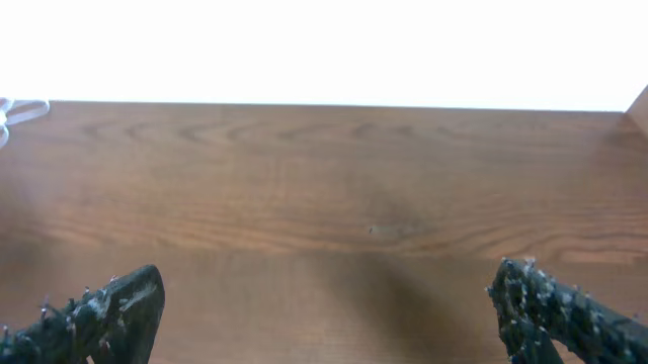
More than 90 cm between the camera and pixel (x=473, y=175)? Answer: No
